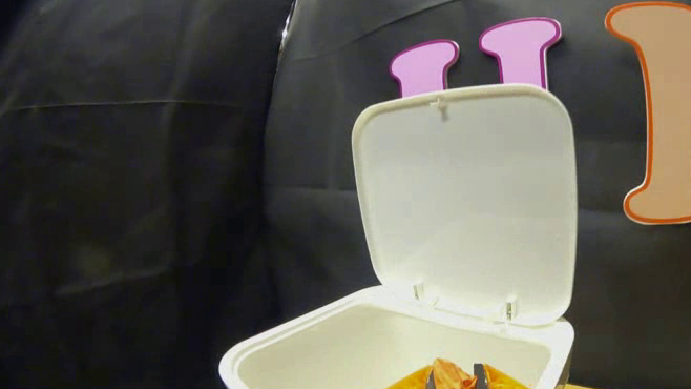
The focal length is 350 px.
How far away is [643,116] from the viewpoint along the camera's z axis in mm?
293

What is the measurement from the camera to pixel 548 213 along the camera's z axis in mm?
195

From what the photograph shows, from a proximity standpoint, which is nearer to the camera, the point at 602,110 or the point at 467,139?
the point at 467,139

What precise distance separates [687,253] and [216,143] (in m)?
0.941

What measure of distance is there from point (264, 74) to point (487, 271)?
0.888 m

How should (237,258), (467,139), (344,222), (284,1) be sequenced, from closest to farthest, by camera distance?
(467,139) → (344,222) → (237,258) → (284,1)

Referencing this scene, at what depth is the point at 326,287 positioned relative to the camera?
799mm

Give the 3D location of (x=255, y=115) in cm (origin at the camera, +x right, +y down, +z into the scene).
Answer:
(-25.4, -24.4, 90.2)

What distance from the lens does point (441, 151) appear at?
0.808ft

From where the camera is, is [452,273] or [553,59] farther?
[553,59]

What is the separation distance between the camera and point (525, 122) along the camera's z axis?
0.639 ft

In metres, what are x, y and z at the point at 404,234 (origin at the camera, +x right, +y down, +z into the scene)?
(0.051, 0.039, 0.293)

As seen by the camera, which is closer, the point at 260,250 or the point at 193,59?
the point at 193,59

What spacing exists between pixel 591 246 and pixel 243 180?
78.6cm

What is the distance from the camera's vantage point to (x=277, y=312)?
91.8 cm

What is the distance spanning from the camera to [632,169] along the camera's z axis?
12.19 inches

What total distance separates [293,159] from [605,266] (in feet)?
2.363

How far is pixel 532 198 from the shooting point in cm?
20.2

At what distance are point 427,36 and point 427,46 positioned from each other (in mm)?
28

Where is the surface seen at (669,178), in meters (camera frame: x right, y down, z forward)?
(0.361, -0.039, 0.269)

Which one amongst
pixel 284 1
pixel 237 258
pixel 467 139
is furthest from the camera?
pixel 284 1

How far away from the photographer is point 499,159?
214 mm

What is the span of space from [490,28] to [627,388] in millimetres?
674
